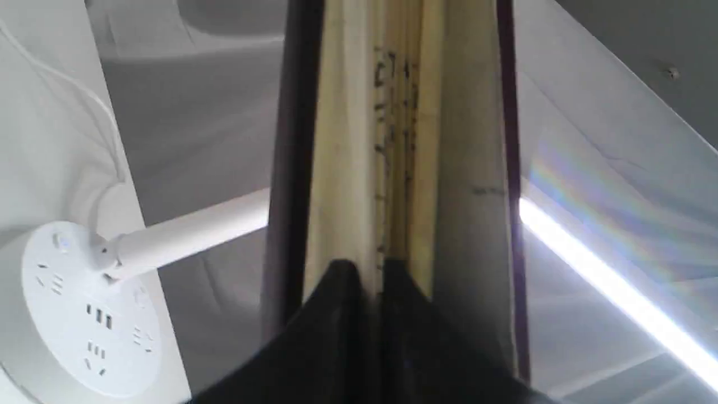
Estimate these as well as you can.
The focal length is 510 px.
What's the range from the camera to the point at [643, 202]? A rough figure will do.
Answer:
about 1.21m
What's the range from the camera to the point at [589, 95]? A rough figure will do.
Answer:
about 1.40m
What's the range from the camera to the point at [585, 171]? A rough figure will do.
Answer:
about 1.29m
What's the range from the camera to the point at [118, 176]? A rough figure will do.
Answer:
about 0.59m
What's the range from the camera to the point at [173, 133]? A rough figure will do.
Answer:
about 1.65m
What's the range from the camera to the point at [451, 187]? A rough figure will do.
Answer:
about 0.13m
